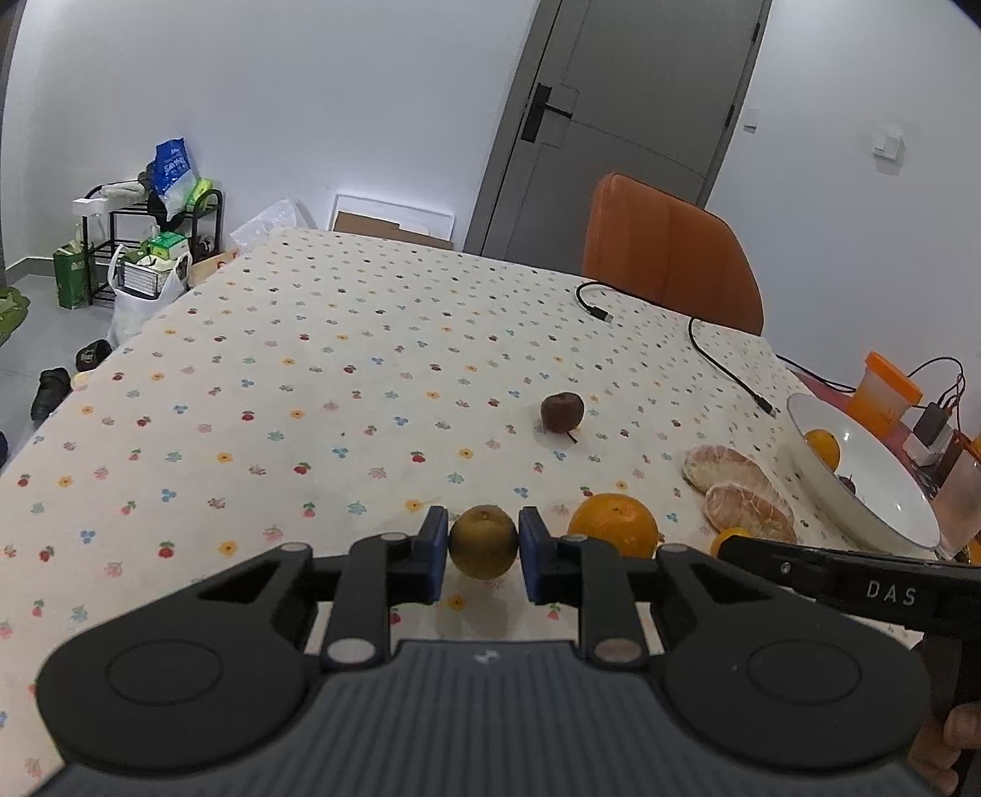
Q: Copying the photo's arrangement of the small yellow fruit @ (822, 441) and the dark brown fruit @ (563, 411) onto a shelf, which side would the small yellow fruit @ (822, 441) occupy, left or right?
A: right
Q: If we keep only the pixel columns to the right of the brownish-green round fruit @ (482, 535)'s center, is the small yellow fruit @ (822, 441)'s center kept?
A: yes
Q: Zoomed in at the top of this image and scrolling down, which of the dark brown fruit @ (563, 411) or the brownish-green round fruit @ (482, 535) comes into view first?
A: the dark brown fruit
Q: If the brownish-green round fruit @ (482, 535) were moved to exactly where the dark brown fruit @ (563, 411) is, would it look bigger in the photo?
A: no
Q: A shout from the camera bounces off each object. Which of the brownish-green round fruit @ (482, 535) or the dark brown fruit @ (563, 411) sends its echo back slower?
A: the dark brown fruit
